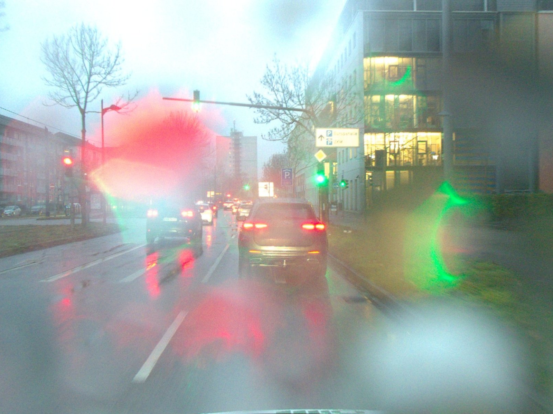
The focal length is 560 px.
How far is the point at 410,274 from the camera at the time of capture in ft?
32.4

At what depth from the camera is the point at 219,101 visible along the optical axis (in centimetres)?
2469

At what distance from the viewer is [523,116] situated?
53697 mm

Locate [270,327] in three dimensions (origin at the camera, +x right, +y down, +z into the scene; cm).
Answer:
(-12, 216, 1049)

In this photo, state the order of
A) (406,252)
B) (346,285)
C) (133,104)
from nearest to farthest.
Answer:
(346,285) < (406,252) < (133,104)

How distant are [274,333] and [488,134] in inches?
1746

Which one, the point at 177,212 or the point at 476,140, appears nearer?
the point at 177,212

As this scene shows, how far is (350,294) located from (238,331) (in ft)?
7.25

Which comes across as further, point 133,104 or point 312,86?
point 133,104

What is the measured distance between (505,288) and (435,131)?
675 inches

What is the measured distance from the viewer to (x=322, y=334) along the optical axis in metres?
10.5

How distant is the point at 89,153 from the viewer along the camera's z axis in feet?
90.5

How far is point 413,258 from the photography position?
38.7 feet

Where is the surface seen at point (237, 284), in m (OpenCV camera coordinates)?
(-0.72, 1.37, 10.43)

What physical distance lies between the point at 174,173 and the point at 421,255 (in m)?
10.3

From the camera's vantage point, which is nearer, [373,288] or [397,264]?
[373,288]

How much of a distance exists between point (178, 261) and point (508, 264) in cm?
1179

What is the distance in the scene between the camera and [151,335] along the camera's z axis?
6639 mm

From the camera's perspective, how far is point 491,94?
53350 mm

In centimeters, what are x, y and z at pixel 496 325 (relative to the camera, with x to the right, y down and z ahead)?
(232, 120, 582)

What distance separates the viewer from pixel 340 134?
24.9 metres

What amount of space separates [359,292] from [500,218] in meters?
21.3

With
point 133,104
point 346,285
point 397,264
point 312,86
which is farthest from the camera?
point 133,104
